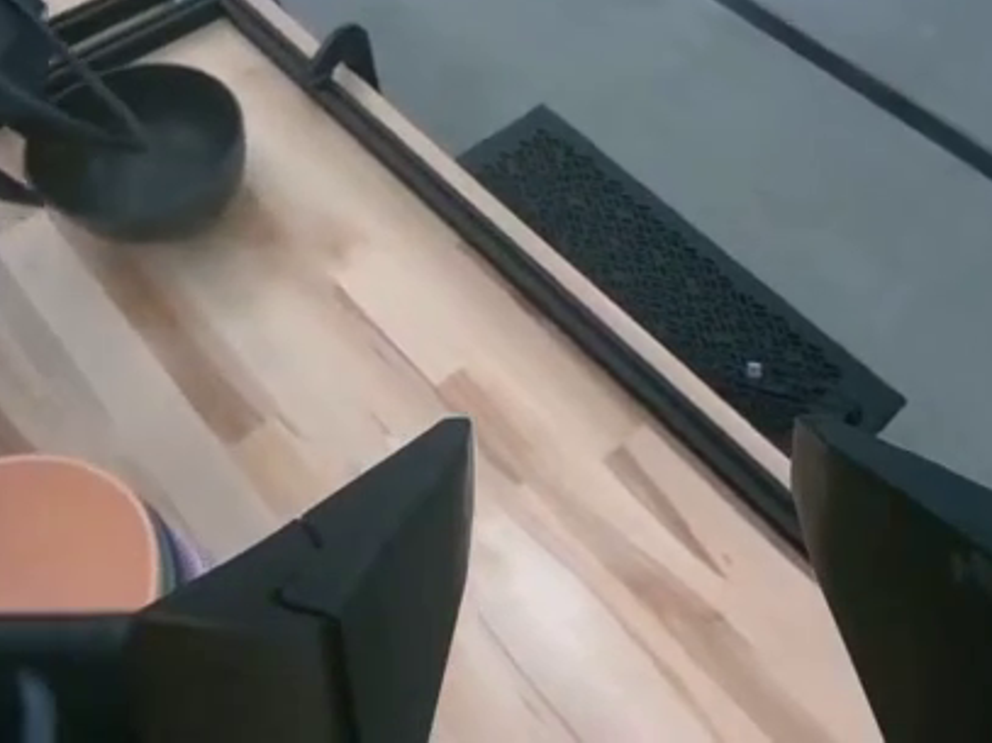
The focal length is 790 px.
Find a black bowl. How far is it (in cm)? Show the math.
Location: (147, 193)
Endpoints: (75, 220), (228, 88)
Size in pixels = sqrt((228 - 75)^2 + (220 - 88)^2) = 202 px
True size: about 14.4 cm
Distance = focal length * true size / size in pixels = 790 * 14.4 / 202 = 56.3 cm
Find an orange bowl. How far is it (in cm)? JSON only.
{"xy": [23, 534], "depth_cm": 36.5}
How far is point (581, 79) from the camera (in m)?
2.001
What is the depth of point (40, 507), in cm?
36.2
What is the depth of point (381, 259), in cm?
60.5
